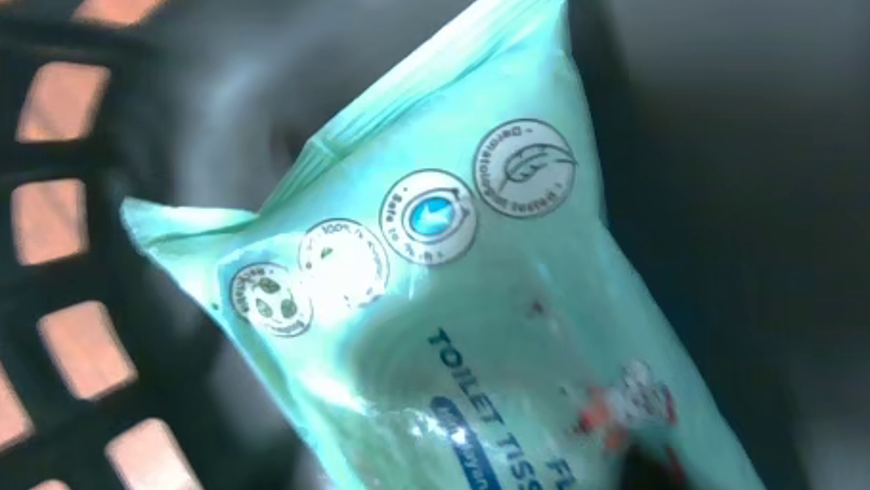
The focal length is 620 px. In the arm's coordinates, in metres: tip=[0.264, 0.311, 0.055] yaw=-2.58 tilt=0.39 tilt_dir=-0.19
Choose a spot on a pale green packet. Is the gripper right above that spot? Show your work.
Pale green packet: at (421, 291)
Where the gripper would land: (445, 462)
Error right in the image ~ -0.004 m
Error up in the image ~ 0.028 m
Image right, in the arm's axes = (cos(yaw), sin(yaw)) = (cos(-2.58), sin(-2.58)) = (-0.846, -0.533)
Image up, in the arm's axes = (-sin(yaw), cos(yaw)) = (0.533, -0.846)
Move = error right * image right + error up * image up = -0.004 * (-0.846, -0.533) + 0.028 * (0.533, -0.846) = (0.018, -0.022) m
Target = tip + move = (0.264, 0.311) + (0.018, -0.022) = (0.282, 0.289) m
Length of the move = sqrt(0.018**2 + (-0.022)**2) = 0.028 m
Lined up (within 0.02 m)? 0.028 >= 0.02, so no
